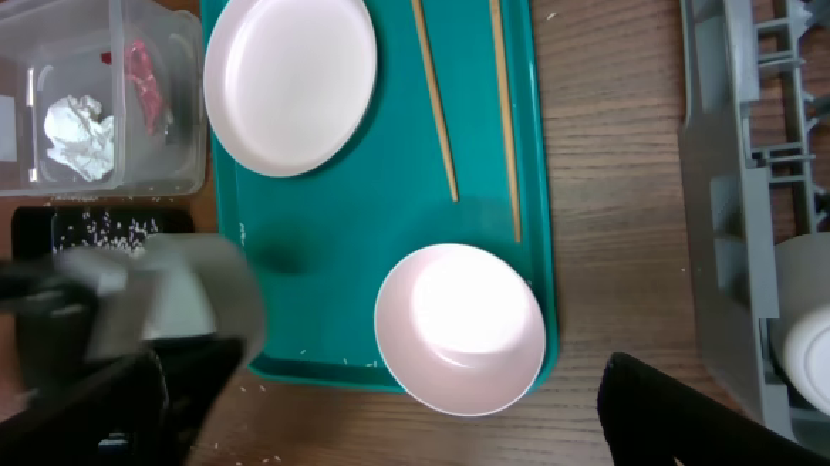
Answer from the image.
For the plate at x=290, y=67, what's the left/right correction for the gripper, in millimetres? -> Left: 83 mm
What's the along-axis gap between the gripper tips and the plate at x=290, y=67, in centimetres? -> 36.1 cm
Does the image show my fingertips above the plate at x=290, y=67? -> No
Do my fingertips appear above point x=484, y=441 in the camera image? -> Yes
